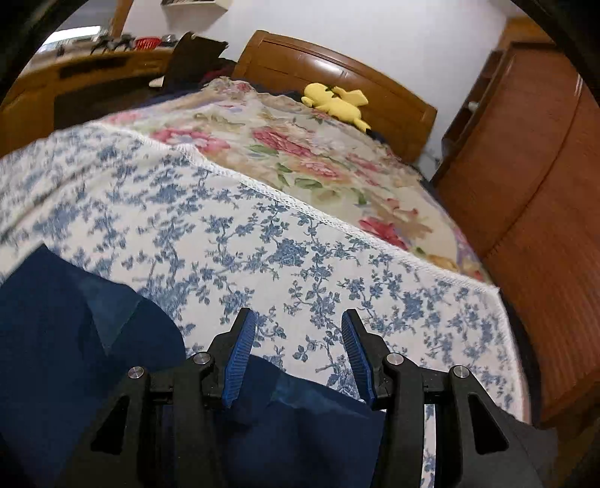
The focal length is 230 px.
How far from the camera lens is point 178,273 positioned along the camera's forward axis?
245 mm

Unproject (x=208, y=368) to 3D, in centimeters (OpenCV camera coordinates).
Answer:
(-3.2, 4.0, 7.1)

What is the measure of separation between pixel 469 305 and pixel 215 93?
51.56 inches

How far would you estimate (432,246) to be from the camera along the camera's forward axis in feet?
1.804

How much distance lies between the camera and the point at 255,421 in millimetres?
164

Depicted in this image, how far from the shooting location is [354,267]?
38.3 centimetres

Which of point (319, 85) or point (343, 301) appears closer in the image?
point (343, 301)

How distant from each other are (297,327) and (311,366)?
0.163 feet

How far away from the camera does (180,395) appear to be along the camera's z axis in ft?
0.184

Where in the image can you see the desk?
(75, 86)

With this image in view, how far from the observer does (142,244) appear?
24.8 centimetres

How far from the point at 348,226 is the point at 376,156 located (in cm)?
83.0

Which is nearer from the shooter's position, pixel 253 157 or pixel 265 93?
pixel 253 157

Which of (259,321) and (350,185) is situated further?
(350,185)

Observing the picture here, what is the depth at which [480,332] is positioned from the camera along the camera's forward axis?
359 mm

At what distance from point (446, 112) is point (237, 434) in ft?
6.448

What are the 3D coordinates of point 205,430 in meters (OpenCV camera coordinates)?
(-0.026, 0.048, 0.046)

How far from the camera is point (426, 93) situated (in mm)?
1163
